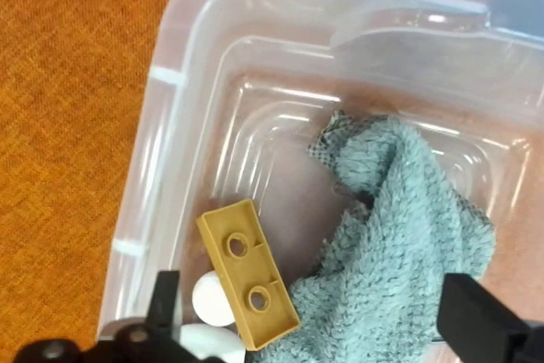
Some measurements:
Question: Give me the width of the tan brick @ x=250, y=271, please. Report lengths in cm. Reply in plain English.
Answer: The tan brick @ x=250, y=271 measures 3.8 cm across.

Question: What size is the tan brick @ x=250, y=271 along its longest edge? Report lengths in cm. Reply in plain English.
Answer: The true length of the tan brick @ x=250, y=271, not its pixel size, is 8.9 cm.

Question: Which has the larger distance to the camera, the tan brick @ x=250, y=271 or the plastic box @ x=158, y=183? Reply in plain English.
Answer: Of the tan brick @ x=250, y=271 and the plastic box @ x=158, y=183, the more distant from the viewpoint is the tan brick.

Question: how far between the grey cloth @ x=387, y=261 and the tan brick @ x=250, y=271
Report lengths in cm. Reply in plain English.
Answer: A straight line from the grey cloth @ x=387, y=261 to the tan brick @ x=250, y=271 would be 8.1 cm long.

